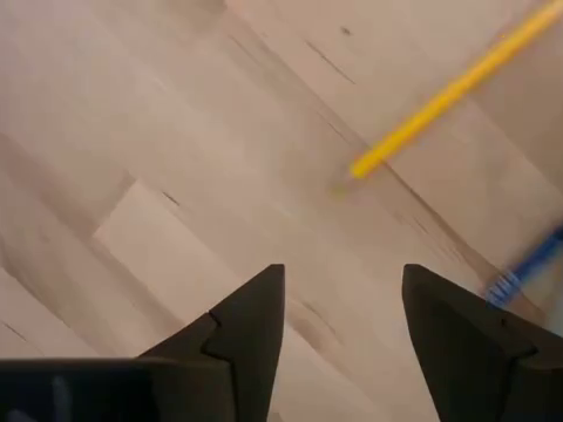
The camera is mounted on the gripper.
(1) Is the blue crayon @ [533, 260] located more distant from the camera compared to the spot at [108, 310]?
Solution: nope
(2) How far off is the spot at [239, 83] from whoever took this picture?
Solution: 18 cm
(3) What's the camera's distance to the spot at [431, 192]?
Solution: 17 cm
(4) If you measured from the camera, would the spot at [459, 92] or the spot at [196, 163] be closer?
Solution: the spot at [459, 92]
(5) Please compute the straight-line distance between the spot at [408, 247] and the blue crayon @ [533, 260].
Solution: 6 cm
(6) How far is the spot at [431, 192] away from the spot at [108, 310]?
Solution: 18 cm
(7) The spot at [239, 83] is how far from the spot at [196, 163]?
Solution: 4 cm
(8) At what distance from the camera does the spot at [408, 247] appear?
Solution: 18 cm
